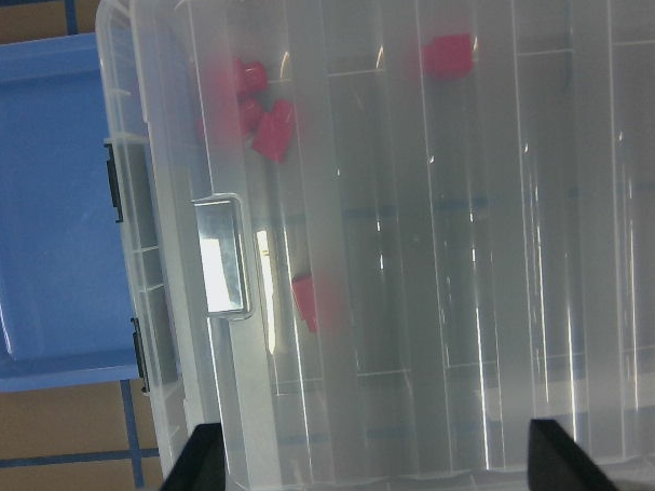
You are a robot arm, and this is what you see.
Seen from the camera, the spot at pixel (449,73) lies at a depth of 12.2 inches.
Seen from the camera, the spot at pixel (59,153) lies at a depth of 19.7 inches.
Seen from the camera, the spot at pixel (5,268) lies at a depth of 20.3 inches.
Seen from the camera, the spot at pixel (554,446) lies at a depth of 5.0 inches.
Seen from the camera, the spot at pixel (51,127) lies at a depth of 19.6 inches.
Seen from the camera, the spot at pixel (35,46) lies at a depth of 18.7 inches.
